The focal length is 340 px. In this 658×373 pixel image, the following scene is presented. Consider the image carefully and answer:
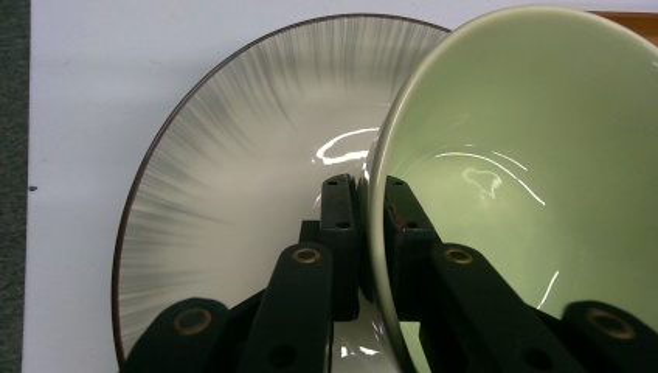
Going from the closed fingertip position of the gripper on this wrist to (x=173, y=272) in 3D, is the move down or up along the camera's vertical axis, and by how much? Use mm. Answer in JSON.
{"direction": "down", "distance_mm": 20}

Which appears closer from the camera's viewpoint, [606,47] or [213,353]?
[213,353]

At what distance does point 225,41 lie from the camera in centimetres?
14.2

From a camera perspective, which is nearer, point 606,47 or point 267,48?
point 606,47

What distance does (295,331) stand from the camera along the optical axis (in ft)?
0.172

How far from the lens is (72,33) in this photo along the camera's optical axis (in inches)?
5.08

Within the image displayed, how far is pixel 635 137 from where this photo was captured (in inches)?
3.76

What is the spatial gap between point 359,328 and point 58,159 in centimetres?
12.3

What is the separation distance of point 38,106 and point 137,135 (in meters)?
0.035

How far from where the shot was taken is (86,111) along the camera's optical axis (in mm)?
125

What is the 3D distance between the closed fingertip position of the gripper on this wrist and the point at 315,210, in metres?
0.024

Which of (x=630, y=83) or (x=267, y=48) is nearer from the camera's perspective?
(x=630, y=83)

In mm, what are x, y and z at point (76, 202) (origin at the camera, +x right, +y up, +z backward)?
(-90, -6, -119)

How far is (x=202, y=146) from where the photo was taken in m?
0.111

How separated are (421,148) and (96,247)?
120mm

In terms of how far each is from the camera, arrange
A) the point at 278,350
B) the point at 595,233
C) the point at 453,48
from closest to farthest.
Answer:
the point at 278,350 → the point at 453,48 → the point at 595,233

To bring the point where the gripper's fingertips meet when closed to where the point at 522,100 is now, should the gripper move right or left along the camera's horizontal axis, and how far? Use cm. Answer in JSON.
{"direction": "right", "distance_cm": 4.9}

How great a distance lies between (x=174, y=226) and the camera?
10.7 centimetres

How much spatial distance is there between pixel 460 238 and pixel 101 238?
0.424 ft

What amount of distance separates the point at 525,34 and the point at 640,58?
3.1 cm

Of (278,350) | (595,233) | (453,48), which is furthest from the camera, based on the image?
(595,233)

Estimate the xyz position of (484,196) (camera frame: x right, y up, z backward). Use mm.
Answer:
(60, -4, -129)

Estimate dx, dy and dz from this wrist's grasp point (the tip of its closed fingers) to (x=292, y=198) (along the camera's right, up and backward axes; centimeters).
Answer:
(-2.4, 0.3, -1.7)

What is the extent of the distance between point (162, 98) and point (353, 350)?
11.7cm

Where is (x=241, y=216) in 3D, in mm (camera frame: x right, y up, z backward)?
(-32, -11, -123)

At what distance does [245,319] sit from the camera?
2.58 inches

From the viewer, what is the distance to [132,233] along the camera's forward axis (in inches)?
3.76
